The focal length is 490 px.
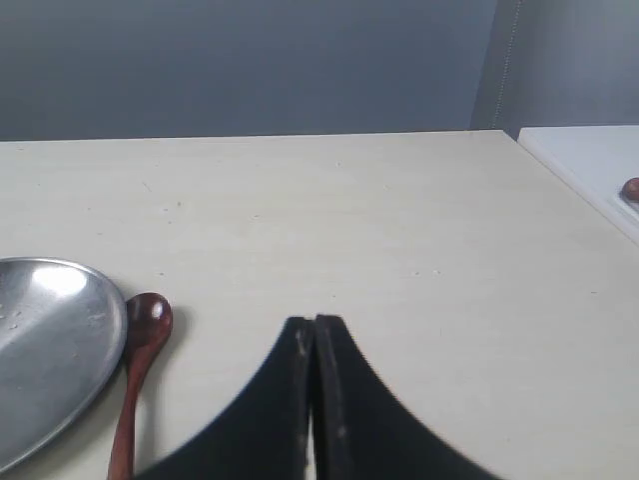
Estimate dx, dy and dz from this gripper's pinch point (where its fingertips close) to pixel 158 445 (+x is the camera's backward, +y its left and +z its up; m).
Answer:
(-0.167, 0.092, -0.098)

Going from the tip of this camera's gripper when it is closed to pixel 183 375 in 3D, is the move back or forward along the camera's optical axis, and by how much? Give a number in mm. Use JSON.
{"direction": "forward", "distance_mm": 210}

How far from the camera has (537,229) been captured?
496mm

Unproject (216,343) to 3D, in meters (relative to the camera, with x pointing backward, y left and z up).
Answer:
(-0.355, 0.073, -0.089)

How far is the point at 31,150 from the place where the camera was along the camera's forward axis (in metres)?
0.61

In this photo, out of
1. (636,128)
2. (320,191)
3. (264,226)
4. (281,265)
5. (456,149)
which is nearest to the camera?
(281,265)

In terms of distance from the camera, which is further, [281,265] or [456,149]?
[456,149]

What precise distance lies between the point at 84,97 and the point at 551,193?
0.73 m

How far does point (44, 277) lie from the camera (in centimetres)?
39.0

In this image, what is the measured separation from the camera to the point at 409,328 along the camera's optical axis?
373 millimetres

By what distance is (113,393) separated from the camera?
317 millimetres

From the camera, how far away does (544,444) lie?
11.64 inches

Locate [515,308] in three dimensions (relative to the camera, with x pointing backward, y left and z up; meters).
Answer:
(-0.397, -0.158, -0.071)

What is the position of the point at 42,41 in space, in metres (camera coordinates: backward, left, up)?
(-0.771, 0.428, 0.276)

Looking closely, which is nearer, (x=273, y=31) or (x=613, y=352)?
(x=613, y=352)

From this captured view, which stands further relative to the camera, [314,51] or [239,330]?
[314,51]

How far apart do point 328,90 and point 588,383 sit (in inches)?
27.04

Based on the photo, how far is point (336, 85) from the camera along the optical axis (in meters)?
0.90

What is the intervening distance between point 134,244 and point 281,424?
1.361ft

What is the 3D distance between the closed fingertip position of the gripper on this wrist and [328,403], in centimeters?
4.0

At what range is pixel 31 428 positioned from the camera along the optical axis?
0.29 metres

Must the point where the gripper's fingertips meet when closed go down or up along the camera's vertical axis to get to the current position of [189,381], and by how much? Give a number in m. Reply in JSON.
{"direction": "down", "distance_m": 0.075}

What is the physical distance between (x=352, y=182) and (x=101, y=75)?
50.4cm

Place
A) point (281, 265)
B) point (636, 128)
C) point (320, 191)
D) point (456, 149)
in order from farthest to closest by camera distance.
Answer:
point (636, 128), point (456, 149), point (320, 191), point (281, 265)

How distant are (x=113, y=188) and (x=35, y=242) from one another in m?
0.11

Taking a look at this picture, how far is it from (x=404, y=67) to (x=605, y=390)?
70.3cm

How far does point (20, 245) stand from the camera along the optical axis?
44.6 cm
